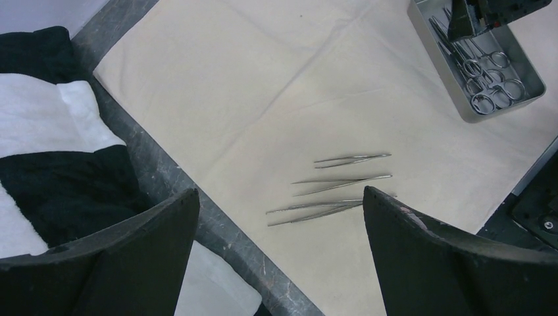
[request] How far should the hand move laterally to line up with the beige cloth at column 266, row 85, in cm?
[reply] 2.2 cm to the left, roughly.
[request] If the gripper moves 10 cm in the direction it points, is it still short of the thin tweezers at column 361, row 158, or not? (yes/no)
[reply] Yes
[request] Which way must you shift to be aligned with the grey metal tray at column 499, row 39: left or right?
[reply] My answer: right.
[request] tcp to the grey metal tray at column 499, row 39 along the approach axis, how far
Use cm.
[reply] Estimated 28.3 cm.
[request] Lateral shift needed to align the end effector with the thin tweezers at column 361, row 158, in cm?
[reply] 10.8 cm to the right, roughly.
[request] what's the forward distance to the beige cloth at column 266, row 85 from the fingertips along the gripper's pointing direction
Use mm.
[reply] About 277 mm, forward only.
